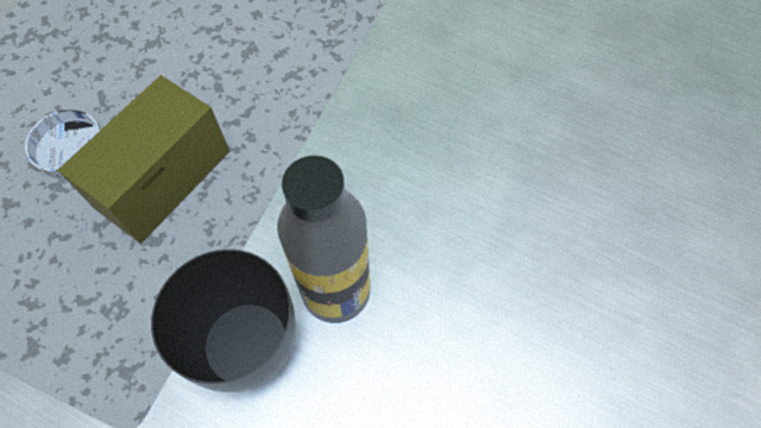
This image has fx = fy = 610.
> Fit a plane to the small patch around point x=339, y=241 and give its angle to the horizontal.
70°.
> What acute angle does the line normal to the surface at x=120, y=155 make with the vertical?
0°.
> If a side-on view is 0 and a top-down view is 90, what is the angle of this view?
64°.
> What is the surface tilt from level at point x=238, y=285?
76°.
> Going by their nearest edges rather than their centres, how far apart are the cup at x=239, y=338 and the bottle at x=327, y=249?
0.7 cm.
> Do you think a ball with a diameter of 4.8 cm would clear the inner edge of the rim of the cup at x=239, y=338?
Yes.
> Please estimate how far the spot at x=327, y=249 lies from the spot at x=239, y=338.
13.6 cm.
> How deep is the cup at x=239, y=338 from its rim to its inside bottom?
7.0 cm.
